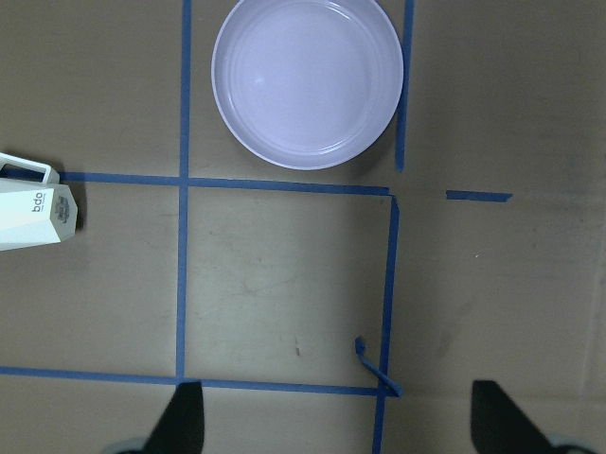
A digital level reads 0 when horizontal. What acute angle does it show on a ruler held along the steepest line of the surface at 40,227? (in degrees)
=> About 35°
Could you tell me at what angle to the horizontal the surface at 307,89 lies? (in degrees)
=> About 1°
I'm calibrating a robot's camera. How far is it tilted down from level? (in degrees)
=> About 83°
